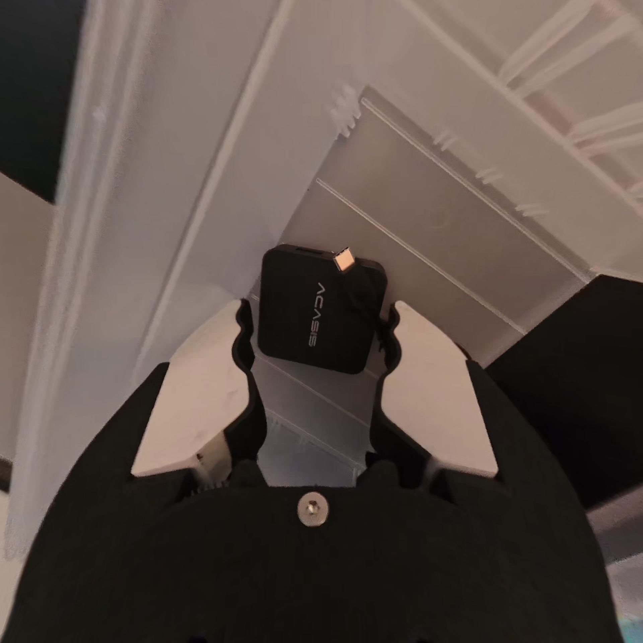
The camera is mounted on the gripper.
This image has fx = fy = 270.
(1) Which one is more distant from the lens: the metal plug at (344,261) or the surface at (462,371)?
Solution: The metal plug at (344,261).
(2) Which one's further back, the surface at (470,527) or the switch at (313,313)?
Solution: The switch at (313,313).
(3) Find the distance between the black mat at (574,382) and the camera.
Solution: About 104 mm.
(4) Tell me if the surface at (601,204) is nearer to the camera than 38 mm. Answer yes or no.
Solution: No.
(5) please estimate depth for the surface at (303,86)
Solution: About 70 mm.
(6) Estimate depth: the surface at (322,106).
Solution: About 87 mm.
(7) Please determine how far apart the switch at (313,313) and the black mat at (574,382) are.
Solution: About 109 mm.
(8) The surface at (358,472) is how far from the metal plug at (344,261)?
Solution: About 161 mm.
